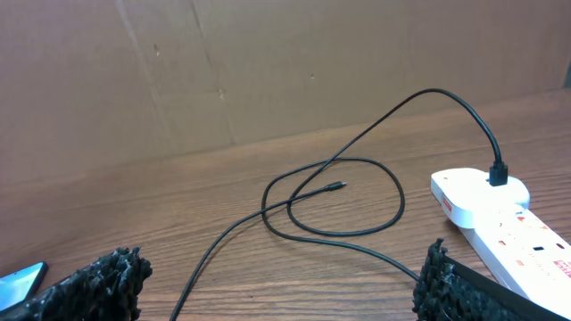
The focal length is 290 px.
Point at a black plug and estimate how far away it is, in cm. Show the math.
Location: (498, 169)
Edge pixels: (498, 162), (498, 185)
Span in the image = 185 - 162 = 23 px
True span ≈ 2.2 cm
Distance = focal length · true span / span in the image = 290 · 2.2 / 23 = 27.7 cm
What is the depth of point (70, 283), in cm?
6.8
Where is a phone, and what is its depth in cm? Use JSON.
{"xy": [20, 283], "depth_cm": 37.1}
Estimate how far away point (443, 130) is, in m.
0.50
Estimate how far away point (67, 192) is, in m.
0.62
